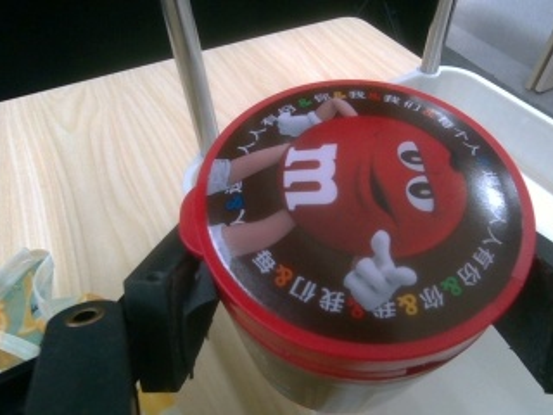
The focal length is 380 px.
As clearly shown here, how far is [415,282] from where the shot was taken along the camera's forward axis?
62mm

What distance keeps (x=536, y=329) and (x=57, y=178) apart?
1.073 ft

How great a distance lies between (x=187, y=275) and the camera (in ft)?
0.243

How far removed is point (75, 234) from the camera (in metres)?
0.271

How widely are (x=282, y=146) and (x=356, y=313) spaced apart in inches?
1.50

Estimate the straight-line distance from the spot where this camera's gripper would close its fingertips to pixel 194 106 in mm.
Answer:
105

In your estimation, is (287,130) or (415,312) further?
(287,130)

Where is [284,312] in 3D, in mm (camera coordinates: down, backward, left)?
(17, -61, -1)

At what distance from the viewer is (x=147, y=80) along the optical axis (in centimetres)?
38.9

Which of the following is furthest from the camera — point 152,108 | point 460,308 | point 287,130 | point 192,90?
point 152,108

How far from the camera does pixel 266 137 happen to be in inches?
3.21

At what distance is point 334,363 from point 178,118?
0.319m

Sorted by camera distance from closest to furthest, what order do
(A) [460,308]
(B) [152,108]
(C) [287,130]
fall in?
(A) [460,308]
(C) [287,130]
(B) [152,108]

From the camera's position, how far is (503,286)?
0.202ft

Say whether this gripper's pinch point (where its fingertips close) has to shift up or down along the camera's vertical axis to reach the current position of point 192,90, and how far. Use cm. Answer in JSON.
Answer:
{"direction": "up", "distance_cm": 5.9}

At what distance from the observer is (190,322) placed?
2.92 inches

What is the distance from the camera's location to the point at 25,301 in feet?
0.611

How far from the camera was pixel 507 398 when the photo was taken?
172mm

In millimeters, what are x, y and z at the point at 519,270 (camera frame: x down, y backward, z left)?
(11, -63, -43)

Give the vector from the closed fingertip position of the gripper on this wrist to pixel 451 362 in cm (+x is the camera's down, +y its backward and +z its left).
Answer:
(7.4, -7.5, -7.2)

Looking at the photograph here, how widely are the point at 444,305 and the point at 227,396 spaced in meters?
0.167

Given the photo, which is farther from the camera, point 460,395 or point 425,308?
point 460,395

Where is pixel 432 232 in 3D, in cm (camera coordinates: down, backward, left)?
(0.5, -6.7, -2.9)

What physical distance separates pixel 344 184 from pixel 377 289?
0.072 feet

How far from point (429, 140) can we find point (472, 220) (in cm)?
2.0

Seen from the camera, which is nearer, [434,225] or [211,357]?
[434,225]

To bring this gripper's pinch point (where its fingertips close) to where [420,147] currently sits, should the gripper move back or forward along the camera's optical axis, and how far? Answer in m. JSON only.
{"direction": "back", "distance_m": 0.034}
